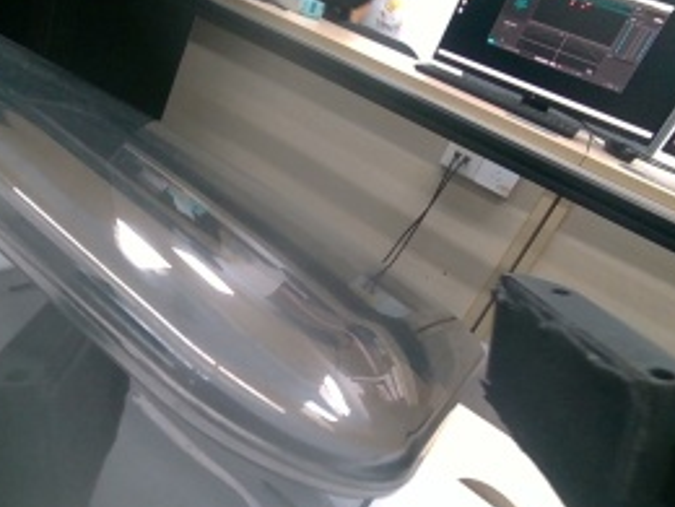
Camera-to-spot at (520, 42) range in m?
1.60
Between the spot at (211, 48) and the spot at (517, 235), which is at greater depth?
spot at (211, 48)
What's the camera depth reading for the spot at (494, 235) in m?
1.38
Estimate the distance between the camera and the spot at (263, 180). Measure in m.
1.60
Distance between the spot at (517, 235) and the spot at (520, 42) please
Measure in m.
0.57
